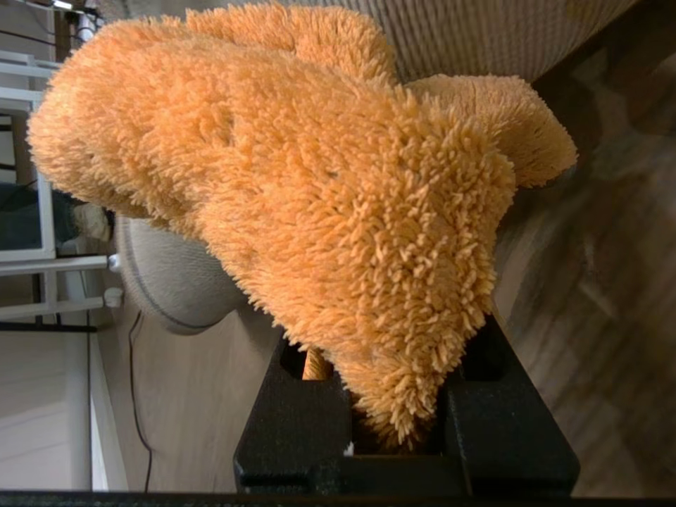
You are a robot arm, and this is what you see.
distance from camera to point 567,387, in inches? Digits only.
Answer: 6.2
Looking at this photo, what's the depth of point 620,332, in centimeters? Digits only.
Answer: 14.1
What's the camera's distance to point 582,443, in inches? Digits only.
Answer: 6.1
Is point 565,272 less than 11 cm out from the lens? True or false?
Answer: false
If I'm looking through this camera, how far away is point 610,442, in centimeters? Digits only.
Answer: 14.6
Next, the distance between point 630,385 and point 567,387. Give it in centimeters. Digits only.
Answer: 2.2
